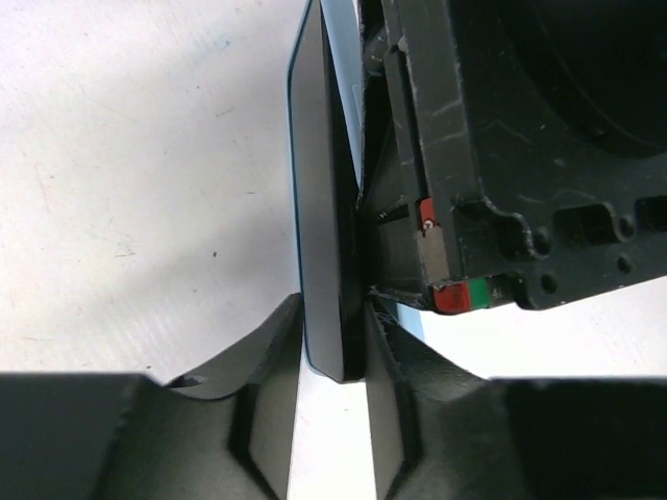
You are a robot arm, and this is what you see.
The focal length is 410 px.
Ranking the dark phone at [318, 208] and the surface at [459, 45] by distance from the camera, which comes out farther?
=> The dark phone at [318, 208]
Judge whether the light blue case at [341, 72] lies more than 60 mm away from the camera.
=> Yep
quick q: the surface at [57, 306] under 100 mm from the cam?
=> Nope
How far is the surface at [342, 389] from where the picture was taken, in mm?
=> 203 mm
